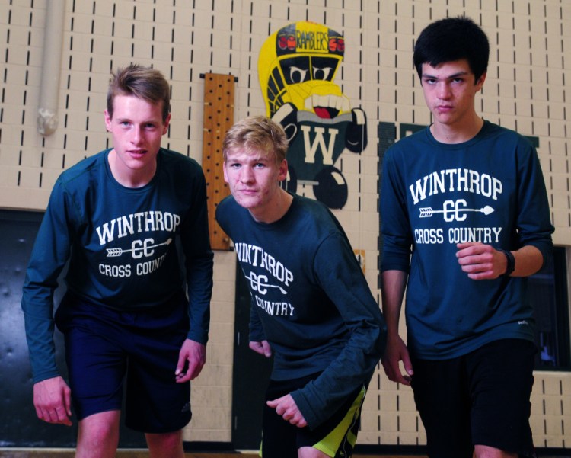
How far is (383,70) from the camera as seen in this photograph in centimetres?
567

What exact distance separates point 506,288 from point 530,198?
0.95ft

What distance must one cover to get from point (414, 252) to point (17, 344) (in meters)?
3.79

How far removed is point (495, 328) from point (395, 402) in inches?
143

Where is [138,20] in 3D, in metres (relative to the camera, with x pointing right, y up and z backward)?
(-1.21, 1.73, -5.24)

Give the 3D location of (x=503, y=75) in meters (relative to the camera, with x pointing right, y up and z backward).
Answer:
(2.04, 1.44, -5.92)

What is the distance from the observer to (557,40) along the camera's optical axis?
6074 mm

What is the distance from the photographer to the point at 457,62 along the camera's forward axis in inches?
78.5

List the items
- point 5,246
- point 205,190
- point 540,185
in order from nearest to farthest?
point 540,185
point 205,190
point 5,246

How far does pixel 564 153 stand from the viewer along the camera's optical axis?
595 centimetres

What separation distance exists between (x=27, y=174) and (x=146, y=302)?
10.2ft

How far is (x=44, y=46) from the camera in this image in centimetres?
500

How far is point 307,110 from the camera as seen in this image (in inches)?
216

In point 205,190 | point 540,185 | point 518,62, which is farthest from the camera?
point 518,62

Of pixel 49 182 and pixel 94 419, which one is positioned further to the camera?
pixel 49 182

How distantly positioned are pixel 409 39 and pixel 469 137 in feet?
13.0

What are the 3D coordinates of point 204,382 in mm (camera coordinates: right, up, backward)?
(-645, -1216, -5039)

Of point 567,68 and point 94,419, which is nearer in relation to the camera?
point 94,419

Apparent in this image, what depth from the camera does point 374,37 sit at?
18.7 feet

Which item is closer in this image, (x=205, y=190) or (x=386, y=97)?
(x=205, y=190)

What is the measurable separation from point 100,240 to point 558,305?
4810 millimetres

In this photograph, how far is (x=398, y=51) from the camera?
18.8ft

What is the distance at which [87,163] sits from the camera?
2295 millimetres
